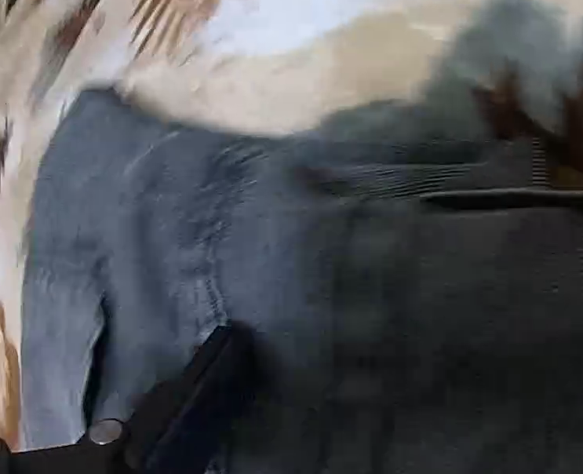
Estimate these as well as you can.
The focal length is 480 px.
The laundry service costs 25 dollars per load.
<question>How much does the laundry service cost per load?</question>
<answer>25 dollars</answer>
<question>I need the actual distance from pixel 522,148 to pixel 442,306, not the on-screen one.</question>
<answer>Around 4.9 centimetres.</answer>
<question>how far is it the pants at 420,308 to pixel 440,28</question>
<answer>Around 9.3 centimetres.</answer>
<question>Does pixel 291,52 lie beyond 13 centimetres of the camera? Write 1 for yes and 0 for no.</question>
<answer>1</answer>
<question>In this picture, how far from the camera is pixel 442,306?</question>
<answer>Around 9.8 centimetres.</answer>
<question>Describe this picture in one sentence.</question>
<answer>A close, slightly blurry view shows a black gripper finger over a grey-blue garment lying on cream fabric with a brown and grey pattern.</answer>
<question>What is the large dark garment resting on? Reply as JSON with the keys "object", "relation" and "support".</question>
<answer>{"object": "grey-blue garment", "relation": "on", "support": "cream patterned fabric"}</answer>
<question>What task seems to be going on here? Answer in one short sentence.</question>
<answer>A gripper seems to be handling or folding a piece of clothing.</answer>
